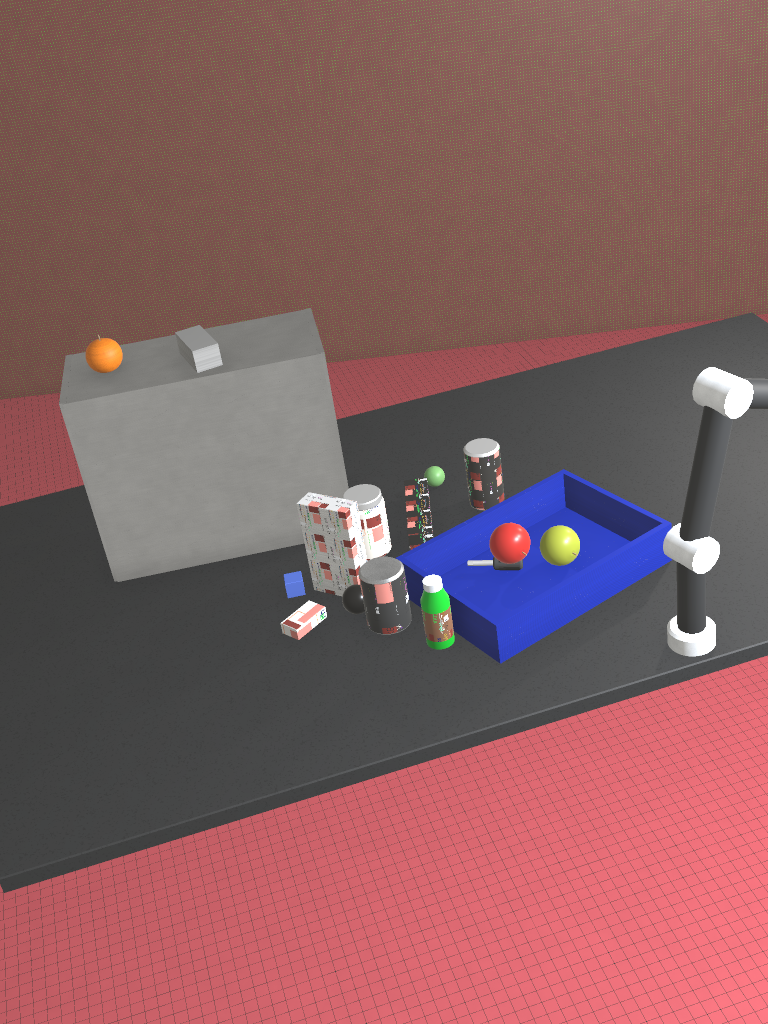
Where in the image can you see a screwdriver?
(496,564)

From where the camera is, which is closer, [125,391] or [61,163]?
[125,391]

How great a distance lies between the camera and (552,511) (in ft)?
7.283

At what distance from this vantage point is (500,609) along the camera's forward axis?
2006 millimetres

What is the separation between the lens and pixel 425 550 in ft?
6.775

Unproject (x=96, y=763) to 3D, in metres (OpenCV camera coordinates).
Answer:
(-0.430, 0.376, 1.830)

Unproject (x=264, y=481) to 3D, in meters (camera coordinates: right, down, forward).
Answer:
(-0.213, -0.054, 2.178)

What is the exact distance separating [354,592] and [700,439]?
0.631 metres

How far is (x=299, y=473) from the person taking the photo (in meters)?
2.182

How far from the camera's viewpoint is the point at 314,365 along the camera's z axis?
207.9 centimetres

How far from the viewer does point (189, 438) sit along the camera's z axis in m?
2.111

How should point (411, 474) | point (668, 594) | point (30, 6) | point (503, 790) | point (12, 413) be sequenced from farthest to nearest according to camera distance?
point (12, 413) > point (30, 6) > point (503, 790) > point (411, 474) > point (668, 594)

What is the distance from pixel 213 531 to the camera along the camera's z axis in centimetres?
221.4

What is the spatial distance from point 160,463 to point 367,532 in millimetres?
379

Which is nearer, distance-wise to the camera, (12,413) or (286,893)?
(286,893)

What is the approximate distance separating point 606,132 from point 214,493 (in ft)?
9.037

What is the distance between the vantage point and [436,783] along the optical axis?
111.86 inches

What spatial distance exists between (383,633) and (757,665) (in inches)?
55.32

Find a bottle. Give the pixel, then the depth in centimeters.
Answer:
(436, 613), 190.7 centimeters
